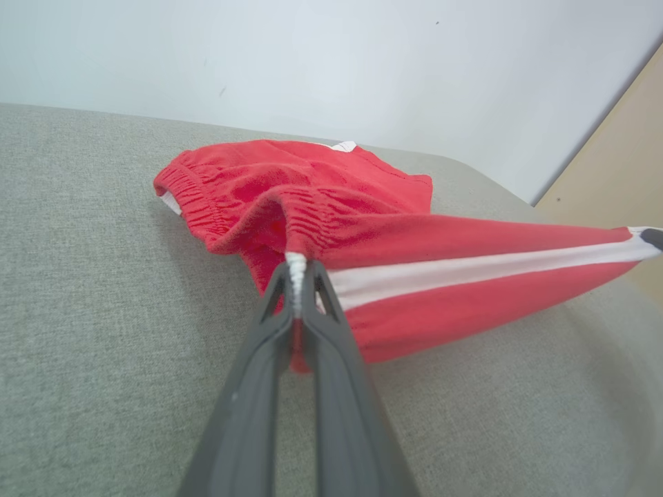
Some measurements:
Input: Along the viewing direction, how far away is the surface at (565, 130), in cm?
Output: It's 114 cm away.
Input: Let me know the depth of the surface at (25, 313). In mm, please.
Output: Approximately 131 mm.
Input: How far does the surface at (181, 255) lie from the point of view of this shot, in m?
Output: 0.19 m or so.
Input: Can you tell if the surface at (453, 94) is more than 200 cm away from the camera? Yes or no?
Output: no
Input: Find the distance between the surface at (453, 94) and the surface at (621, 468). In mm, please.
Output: It's about 769 mm.
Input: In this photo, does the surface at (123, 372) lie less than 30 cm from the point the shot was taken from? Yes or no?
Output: yes
